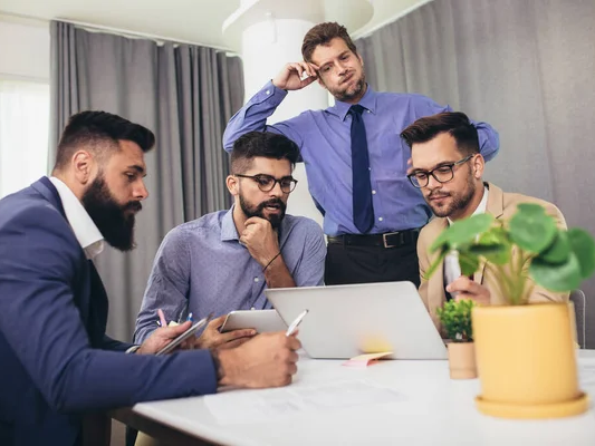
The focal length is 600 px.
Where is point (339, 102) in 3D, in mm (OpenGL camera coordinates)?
(185, 528, -2617)

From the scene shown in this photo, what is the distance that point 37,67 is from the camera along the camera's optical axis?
413 cm

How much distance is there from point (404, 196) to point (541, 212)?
178cm

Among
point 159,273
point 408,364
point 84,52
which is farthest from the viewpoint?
point 84,52

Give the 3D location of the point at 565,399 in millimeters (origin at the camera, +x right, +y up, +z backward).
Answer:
(343, -227, -762)

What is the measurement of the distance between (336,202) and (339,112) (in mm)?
403

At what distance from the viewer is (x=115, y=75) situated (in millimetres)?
4273

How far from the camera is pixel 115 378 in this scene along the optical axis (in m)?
1.05

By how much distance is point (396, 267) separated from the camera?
2.35 m

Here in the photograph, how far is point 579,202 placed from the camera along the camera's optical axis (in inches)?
126

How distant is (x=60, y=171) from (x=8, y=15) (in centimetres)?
307

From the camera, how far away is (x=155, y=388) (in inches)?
42.3

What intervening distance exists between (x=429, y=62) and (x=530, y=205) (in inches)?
139

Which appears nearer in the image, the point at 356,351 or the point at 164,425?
the point at 164,425

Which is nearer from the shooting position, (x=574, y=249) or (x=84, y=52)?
(x=574, y=249)

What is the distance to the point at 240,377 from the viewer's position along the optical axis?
3.70 ft

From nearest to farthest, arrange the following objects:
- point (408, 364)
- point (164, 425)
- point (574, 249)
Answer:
1. point (574, 249)
2. point (164, 425)
3. point (408, 364)

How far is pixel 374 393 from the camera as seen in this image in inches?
39.6

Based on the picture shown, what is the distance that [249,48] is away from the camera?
3.24 meters

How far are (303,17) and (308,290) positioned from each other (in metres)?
2.18

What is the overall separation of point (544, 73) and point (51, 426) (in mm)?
3102

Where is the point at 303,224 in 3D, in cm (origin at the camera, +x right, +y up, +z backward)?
(2, -1, -236)

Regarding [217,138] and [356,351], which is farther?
[217,138]
